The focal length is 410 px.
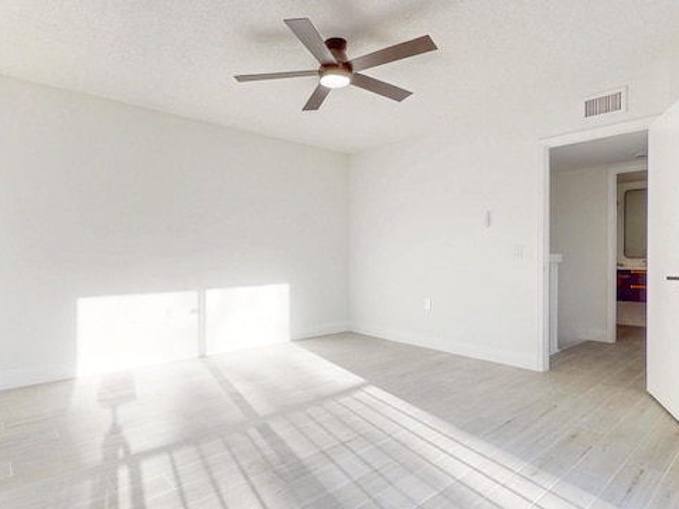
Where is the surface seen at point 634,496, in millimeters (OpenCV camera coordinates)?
(1336, 1097, 1851)

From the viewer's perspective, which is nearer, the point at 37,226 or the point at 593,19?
the point at 593,19

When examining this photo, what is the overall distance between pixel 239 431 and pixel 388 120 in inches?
129

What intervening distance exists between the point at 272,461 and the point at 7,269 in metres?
2.73

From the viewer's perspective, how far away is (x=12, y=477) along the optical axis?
2061mm

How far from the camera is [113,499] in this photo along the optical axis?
1868 mm

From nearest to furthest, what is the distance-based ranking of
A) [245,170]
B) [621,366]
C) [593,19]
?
[593,19]
[621,366]
[245,170]

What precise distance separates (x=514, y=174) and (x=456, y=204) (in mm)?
692

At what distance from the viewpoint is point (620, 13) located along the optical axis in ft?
7.81

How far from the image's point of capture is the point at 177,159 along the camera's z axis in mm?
4182

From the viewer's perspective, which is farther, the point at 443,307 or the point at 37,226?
the point at 443,307

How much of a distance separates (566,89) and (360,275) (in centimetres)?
320

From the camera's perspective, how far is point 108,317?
3791 millimetres

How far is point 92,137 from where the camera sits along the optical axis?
3.70 metres

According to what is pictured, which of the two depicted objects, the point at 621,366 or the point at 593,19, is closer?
the point at 593,19

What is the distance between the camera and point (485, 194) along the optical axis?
13.7 ft

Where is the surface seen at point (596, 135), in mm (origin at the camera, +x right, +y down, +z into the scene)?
(2159, -1005, 3439)

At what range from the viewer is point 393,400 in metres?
3.05

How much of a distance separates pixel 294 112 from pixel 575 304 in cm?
425

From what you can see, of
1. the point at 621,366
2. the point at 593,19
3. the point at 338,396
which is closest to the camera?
the point at 593,19

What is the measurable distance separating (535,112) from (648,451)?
286 centimetres

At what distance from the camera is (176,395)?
3.22 metres

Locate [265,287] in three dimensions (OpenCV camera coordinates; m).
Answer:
(-0.88, 0.39, 4.90)
